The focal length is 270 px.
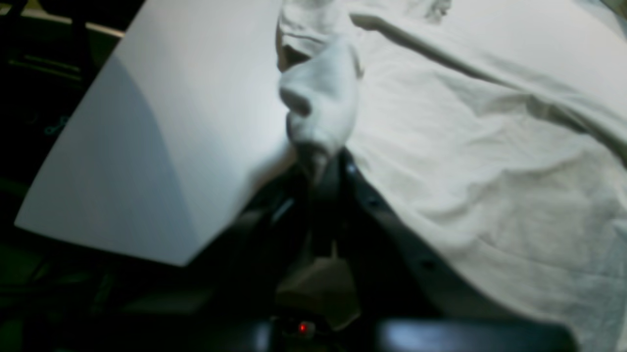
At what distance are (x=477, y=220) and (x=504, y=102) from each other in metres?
0.191

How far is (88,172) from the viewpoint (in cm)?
24.9

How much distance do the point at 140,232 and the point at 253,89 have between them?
18.8 cm

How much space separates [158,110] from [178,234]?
0.443 ft

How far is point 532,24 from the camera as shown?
0.445 metres

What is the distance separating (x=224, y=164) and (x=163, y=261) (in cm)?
10.5

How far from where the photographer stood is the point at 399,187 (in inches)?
11.04

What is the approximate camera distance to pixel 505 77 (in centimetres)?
37.7

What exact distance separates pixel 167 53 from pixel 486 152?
0.407 meters

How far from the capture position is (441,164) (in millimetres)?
323

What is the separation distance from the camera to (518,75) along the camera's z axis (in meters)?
0.387

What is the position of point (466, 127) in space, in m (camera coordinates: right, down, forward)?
(0.193, -0.067, 0.347)

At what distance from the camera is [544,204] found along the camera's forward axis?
0.332m

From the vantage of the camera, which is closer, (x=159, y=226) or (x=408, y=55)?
(x=159, y=226)

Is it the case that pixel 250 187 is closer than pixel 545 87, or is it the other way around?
pixel 250 187

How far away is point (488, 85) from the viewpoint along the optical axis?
0.367m

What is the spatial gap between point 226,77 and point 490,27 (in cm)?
41.9

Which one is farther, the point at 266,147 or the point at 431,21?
the point at 431,21

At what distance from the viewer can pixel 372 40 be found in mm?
370

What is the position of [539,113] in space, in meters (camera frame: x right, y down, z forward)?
(0.315, -0.093, 0.376)

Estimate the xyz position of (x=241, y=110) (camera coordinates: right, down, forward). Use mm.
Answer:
(-86, -77, 298)
